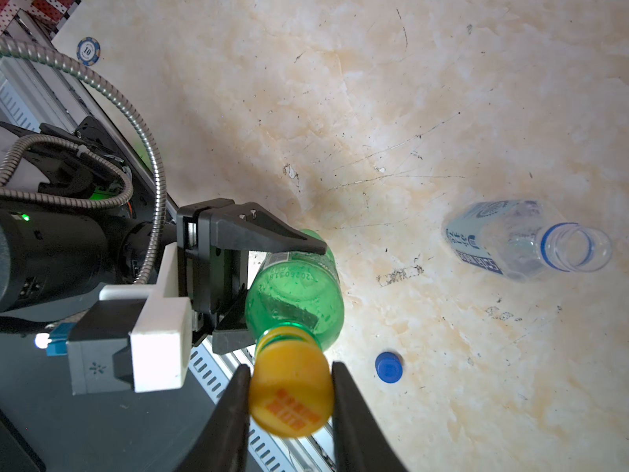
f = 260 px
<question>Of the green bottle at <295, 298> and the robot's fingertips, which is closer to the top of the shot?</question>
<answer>the green bottle at <295, 298></answer>
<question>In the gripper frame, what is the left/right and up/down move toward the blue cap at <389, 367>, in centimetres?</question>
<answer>right: 12.1 cm; down: 20.3 cm</answer>
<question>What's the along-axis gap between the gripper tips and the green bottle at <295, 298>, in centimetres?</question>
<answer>5.3 cm</answer>
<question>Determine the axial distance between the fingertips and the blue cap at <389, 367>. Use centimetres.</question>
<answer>16.6 cm</answer>
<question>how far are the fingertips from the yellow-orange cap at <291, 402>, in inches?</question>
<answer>0.6 in</answer>
